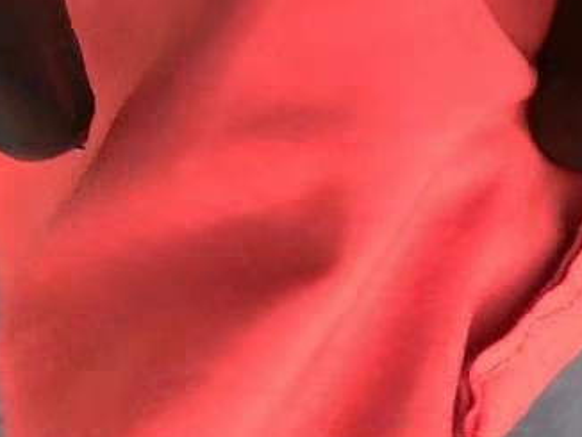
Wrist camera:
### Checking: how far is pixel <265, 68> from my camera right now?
7.9 cm

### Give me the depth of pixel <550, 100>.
8.7 cm

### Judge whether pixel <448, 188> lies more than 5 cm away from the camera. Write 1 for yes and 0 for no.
1

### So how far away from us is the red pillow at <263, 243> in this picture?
7.7 cm

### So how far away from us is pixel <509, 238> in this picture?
8.5 cm

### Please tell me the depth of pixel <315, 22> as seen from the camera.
8.0 cm

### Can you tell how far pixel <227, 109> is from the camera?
7.9 cm

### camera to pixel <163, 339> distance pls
7.6 cm

